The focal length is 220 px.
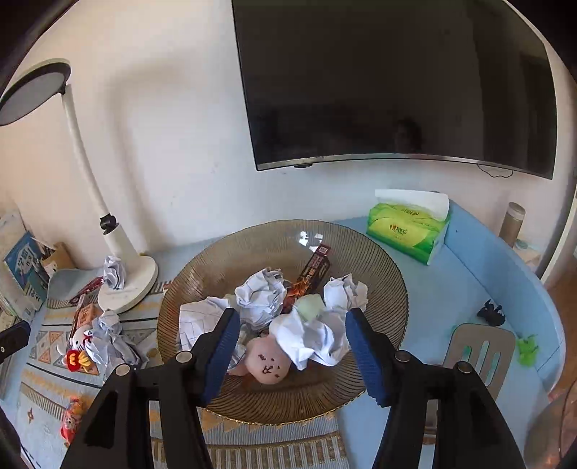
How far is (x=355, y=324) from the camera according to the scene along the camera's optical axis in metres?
0.099

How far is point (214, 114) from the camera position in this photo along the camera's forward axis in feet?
0.993

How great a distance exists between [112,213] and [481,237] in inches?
27.99

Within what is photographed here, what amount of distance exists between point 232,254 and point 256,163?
0.134 metres

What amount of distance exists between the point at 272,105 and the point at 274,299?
0.749 feet

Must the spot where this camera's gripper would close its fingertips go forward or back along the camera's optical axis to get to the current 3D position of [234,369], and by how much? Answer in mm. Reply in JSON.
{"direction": "forward", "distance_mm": 50}

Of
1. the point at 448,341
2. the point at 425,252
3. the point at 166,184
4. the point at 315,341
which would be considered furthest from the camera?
the point at 166,184

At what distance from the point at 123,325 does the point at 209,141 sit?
0.352m

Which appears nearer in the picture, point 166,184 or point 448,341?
point 448,341

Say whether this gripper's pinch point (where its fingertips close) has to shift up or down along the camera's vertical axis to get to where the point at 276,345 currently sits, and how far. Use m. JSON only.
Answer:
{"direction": "down", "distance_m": 0.049}

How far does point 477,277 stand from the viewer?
0.276 meters

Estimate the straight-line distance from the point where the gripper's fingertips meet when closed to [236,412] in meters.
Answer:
0.100

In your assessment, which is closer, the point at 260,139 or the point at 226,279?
the point at 260,139

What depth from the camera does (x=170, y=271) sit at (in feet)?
1.270

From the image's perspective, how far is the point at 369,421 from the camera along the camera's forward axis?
16.4cm

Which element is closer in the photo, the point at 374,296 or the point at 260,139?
the point at 374,296

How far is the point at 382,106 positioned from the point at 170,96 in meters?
0.338

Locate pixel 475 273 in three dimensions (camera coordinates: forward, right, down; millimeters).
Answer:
(279, 312, 29)

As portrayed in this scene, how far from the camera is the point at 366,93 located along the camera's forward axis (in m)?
0.223

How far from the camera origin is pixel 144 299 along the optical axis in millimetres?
333

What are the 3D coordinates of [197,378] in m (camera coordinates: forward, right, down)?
(0.064, -0.033, 0.043)

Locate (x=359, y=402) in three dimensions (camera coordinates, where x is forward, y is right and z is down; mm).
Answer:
(182, 69, 148)

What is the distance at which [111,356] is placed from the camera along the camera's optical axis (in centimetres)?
21.2

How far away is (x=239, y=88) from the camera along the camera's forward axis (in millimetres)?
282

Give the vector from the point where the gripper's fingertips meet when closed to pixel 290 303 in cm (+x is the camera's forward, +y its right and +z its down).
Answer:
(10.4, -0.1, 1.4)

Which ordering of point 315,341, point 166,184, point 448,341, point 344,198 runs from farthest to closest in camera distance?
point 344,198 → point 166,184 → point 448,341 → point 315,341

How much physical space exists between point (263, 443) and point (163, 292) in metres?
0.294
